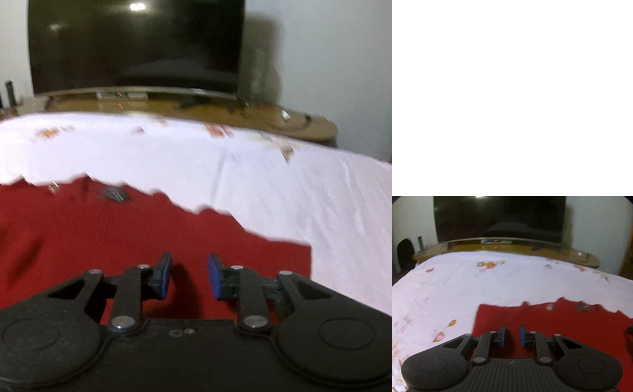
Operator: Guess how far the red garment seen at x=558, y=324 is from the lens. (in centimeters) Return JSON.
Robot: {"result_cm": 20.7}
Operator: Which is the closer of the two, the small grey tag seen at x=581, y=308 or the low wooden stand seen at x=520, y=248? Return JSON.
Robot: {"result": "small grey tag"}
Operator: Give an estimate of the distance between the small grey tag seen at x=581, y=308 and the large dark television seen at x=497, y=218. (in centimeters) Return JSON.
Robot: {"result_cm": 87.5}
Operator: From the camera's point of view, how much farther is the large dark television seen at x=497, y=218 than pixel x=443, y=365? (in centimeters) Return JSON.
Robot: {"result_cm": 67.8}
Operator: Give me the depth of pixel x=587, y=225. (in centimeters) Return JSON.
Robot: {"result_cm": 77.4}
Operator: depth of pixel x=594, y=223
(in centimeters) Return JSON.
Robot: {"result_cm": 73.2}
